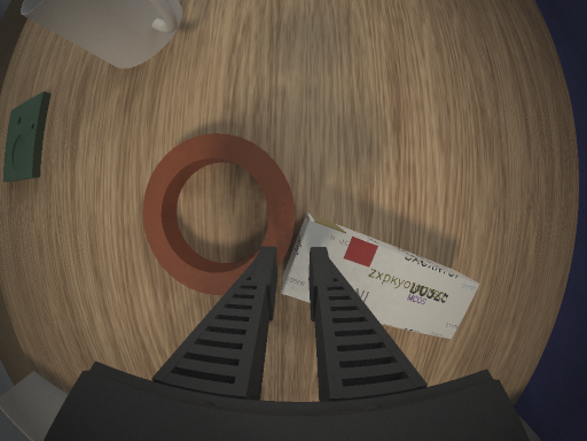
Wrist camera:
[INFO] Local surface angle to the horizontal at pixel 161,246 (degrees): 0
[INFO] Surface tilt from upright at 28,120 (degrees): 89
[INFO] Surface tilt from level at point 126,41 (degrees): 88
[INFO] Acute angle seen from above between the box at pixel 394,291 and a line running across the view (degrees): 20
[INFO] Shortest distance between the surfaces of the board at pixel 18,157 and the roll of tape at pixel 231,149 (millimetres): 195
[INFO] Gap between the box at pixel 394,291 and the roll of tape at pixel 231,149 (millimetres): 4
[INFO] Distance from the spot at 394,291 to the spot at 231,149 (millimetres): 136
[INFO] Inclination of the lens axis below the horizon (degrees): 83
